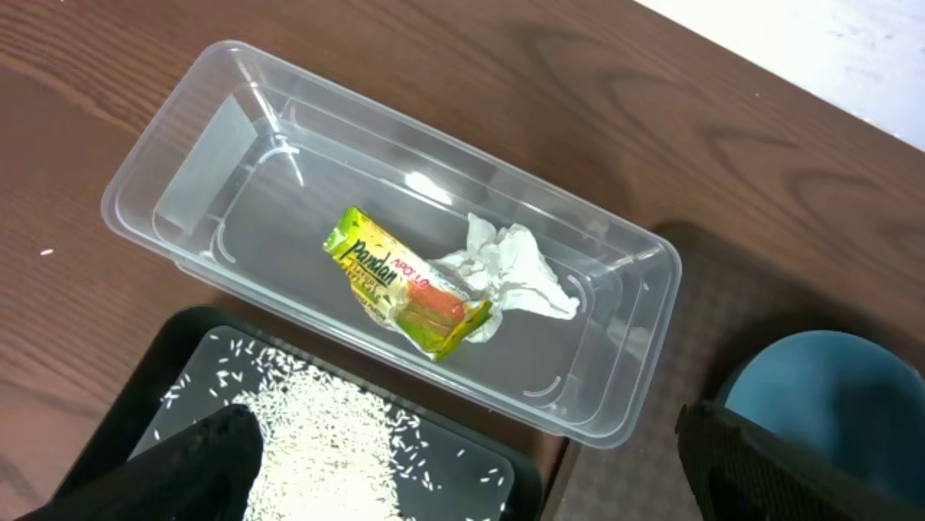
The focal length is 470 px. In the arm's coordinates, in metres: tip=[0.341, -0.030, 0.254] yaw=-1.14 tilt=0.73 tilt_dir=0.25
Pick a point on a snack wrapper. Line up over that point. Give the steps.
Snack wrapper: pixel (412, 301)
Where the gripper would land: (404, 396)
Error right in the image ≈ 0.001 m
Error up in the image ≈ 0.065 m
Image right, in the arm's axes = (cos(yaw), sin(yaw)) = (cos(-1.14), sin(-1.14)) = (0.418, -0.909)
Image up, in the arm's axes = (-sin(yaw), cos(yaw)) = (0.909, 0.418)
Move = error right × image right + error up × image up = 0.001 × (0.418, -0.909) + 0.065 × (0.909, 0.418) = (0.060, 0.026) m
New position = tip + move = (0.341, -0.030) + (0.060, 0.026) = (0.401, -0.004) m
Distance to move = √(0.060² + 0.026²) = 0.065 m
Lined up before moving (within 0.02 m)? 0.065 ≥ 0.02, so no
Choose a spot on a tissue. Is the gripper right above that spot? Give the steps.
Tissue: pixel (499, 267)
Where the gripper would land: (404, 396)
Error right in the image ≈ 0.062 m
Error up in the image ≈ 0.092 m
Image right, in the arm's axes = (cos(yaw), sin(yaw)) = (cos(-1.14), sin(-1.14)) = (0.418, -0.909)
Image up, in the arm's axes = (-sin(yaw), cos(yaw)) = (0.909, 0.418)
Move = error right × image right + error up × image up = 0.062 × (0.418, -0.909) + 0.092 × (0.909, 0.418) = (0.110, -0.018) m
New position = tip + move = (0.341, -0.030) + (0.110, -0.018) = (0.451, -0.048) m
Distance to move = √(0.110² + (-0.018)²) = 0.111 m
Lined up (within 0.02 m)? 0.111 ≥ 0.02, so no
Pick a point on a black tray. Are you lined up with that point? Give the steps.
Black tray: pixel (200, 326)
Where the gripper would land: (404, 396)
Error right in the image ≈ -0.147 m
Error up in the image ≈ 0.046 m
Image right, in the arm's axes = (cos(yaw), sin(yaw)) = (cos(-1.14), sin(-1.14)) = (0.418, -0.909)
Image up, in the arm's axes = (-sin(yaw), cos(yaw)) = (0.909, 0.418)
Move = error right × image right + error up × image up = -0.147 × (0.418, -0.909) + 0.046 × (0.909, 0.418) = (-0.020, 0.153) m
New position = tip + move = (0.341, -0.030) + (-0.020, 0.153) = (0.321, 0.123) m
Distance to move = √((-0.020)² + 0.153²) = 0.154 m
Lined up (within 0.02 m)? 0.154 ≥ 0.02, so no
